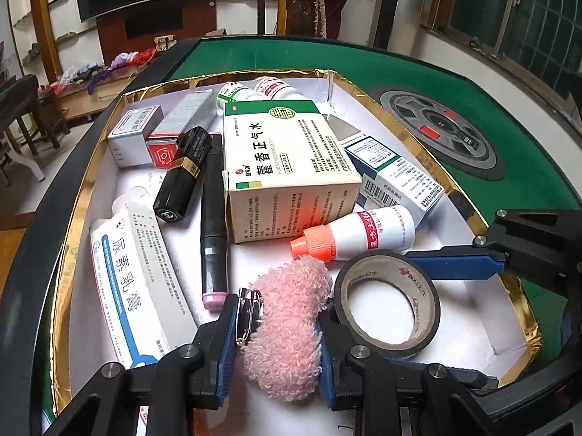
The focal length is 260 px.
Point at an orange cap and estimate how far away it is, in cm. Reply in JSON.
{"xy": [315, 242], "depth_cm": 13.3}
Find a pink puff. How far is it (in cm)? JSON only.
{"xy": [282, 352], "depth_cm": 8.5}
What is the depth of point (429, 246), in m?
0.158
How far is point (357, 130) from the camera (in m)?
0.173
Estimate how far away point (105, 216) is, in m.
0.149
